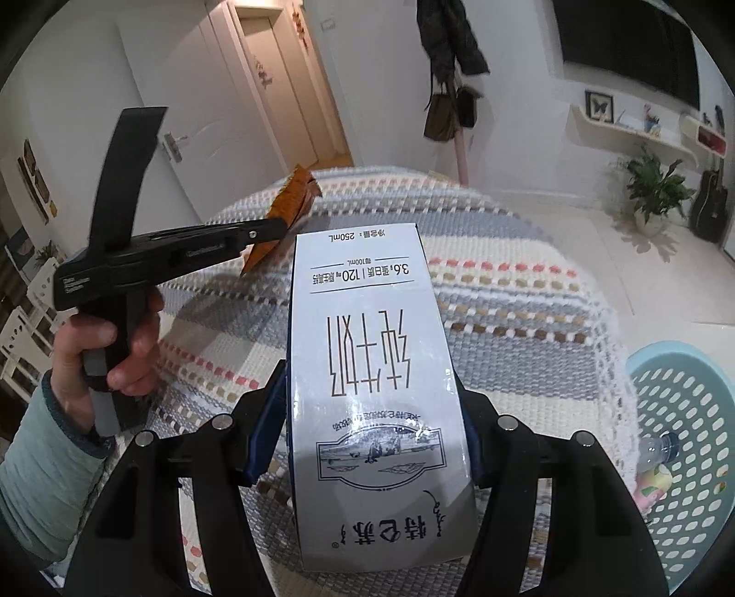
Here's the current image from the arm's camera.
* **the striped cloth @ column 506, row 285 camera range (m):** 0.174
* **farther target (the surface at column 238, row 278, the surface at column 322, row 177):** surface at column 322, row 177
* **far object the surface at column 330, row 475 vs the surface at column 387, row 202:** surface at column 387, row 202
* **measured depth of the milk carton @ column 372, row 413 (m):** 0.082
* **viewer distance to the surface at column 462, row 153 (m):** 1.256
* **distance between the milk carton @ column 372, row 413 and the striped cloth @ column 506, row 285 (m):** 0.137
